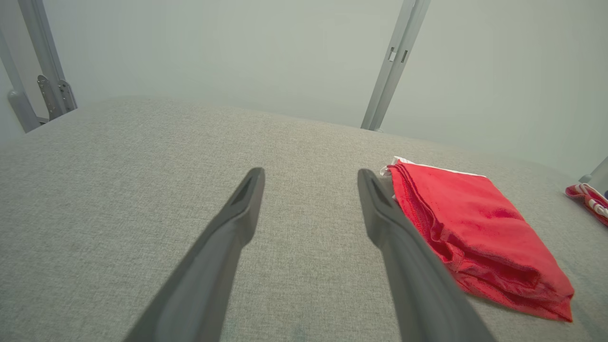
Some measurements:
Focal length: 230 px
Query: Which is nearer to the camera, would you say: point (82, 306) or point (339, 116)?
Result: Point (82, 306).
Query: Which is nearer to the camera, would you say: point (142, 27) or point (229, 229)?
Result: Point (229, 229).
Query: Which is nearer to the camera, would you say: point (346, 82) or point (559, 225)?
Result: Point (559, 225).
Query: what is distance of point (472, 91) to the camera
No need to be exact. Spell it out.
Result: Seventy-four centimetres.
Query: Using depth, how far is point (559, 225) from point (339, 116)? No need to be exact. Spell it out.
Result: Fifty-eight centimetres.
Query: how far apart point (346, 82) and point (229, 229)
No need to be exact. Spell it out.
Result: Seventy-two centimetres.
